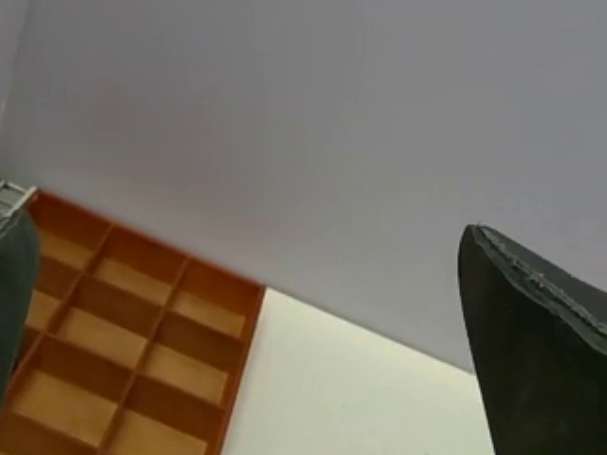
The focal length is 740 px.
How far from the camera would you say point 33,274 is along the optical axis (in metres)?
0.152

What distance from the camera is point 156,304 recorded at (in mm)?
706

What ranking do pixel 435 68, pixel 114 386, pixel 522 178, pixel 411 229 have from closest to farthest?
1. pixel 114 386
2. pixel 435 68
3. pixel 522 178
4. pixel 411 229

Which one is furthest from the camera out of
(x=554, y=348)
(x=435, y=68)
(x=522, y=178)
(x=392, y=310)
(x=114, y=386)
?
(x=392, y=310)

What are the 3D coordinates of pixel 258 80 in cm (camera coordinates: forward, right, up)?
(72.5, -4.5, 14.7)

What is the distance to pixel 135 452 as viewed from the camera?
626 mm

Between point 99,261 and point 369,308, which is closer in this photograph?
point 99,261

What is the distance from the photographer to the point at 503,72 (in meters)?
0.687

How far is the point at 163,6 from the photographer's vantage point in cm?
69.7

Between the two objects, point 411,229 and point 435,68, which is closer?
point 435,68

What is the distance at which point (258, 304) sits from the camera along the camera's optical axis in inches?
30.30

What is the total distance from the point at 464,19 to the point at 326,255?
29.9 centimetres

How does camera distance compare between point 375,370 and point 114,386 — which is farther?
point 375,370

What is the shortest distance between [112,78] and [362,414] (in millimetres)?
426

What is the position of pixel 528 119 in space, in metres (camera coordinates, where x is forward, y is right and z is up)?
(0.710, 0.215, 0.104)

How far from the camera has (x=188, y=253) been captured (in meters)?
0.777

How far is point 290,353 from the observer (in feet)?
2.599

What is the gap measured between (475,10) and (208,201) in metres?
0.343

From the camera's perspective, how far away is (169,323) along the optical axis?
713mm

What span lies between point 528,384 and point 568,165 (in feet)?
2.167

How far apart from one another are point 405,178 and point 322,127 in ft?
0.330

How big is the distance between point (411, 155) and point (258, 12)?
209 mm

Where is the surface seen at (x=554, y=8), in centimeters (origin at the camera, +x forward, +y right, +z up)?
(64.9, 22.4, 19.5)
